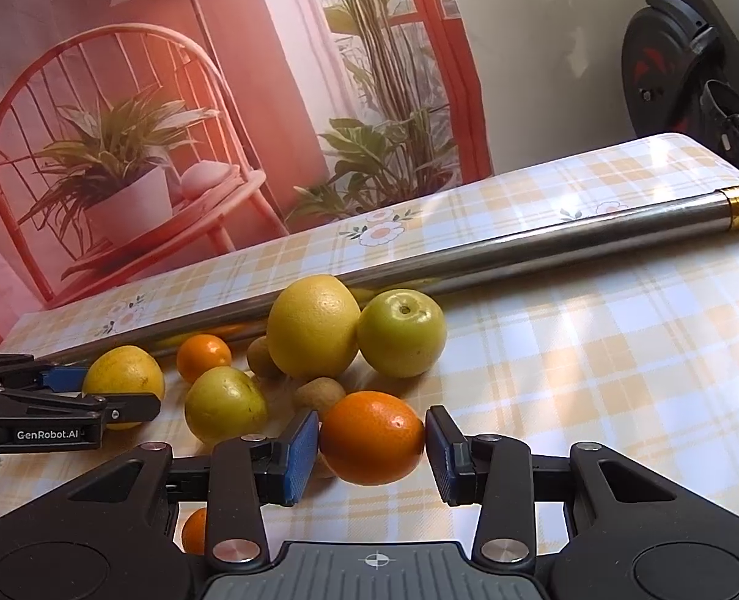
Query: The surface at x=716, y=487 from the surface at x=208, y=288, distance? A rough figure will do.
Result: About 41 cm
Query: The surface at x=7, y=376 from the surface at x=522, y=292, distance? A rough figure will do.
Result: About 34 cm
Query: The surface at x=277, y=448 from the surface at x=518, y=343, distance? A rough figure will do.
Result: About 17 cm
